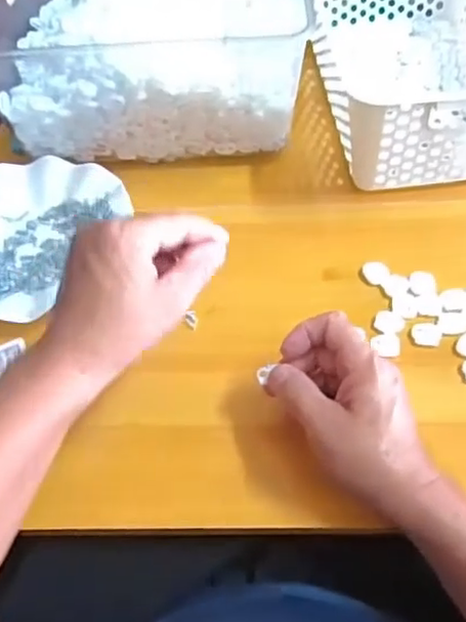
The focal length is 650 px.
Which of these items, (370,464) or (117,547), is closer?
(370,464)

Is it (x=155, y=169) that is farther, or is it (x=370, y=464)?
(x=155, y=169)

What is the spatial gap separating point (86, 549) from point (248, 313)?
21.5 centimetres

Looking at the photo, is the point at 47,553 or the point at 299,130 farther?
the point at 299,130

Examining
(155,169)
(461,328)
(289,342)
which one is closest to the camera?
(289,342)

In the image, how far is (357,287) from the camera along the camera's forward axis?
0.537 meters

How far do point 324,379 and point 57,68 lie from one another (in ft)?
1.247

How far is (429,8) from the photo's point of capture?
29.06 inches

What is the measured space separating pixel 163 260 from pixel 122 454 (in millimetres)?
145

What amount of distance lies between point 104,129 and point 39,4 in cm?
21.7

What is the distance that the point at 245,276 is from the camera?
558 millimetres

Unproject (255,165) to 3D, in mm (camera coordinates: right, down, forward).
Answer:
(22, -140, 622)

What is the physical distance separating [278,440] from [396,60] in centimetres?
46.8

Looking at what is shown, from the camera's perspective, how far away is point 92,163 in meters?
0.612

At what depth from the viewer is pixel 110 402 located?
1.563 ft

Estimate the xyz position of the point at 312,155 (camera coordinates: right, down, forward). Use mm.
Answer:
(79, -153, 632)

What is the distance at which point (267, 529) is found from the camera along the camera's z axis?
1.435 feet

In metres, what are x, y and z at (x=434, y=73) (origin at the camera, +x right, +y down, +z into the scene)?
(0.217, -0.255, 0.686)

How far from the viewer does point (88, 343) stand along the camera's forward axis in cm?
36.6

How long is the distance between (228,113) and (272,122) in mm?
41

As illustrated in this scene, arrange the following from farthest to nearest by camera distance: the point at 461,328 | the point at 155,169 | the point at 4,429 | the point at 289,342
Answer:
1. the point at 155,169
2. the point at 461,328
3. the point at 289,342
4. the point at 4,429

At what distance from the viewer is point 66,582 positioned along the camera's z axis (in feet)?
1.466

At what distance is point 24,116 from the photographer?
0.597 metres
